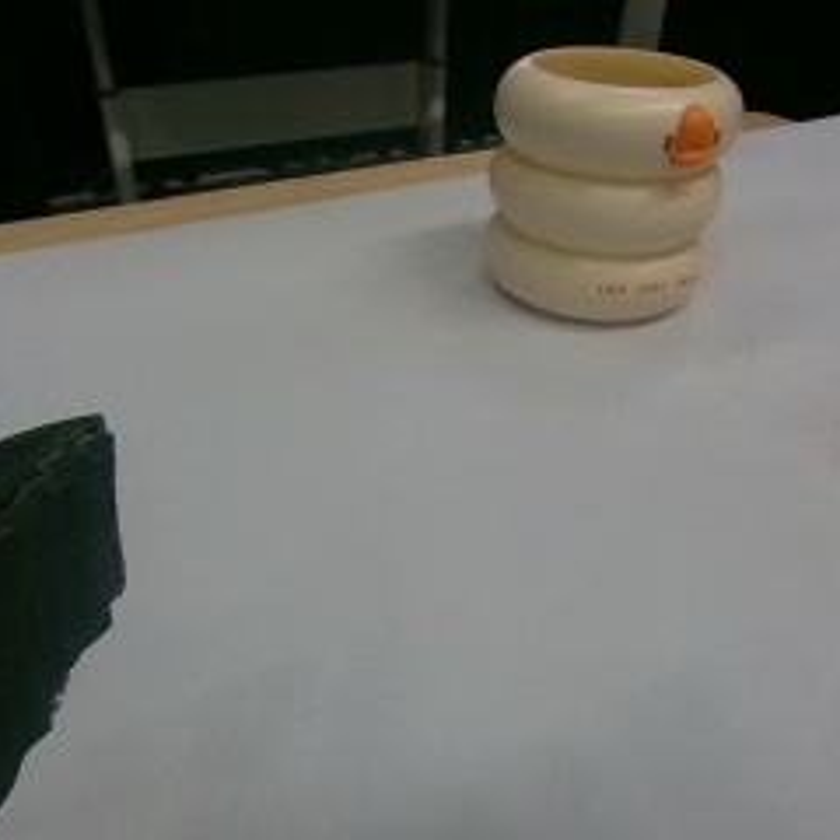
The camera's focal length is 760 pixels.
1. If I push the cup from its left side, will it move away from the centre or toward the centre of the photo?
away from the centre
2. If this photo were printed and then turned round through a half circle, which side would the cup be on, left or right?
left
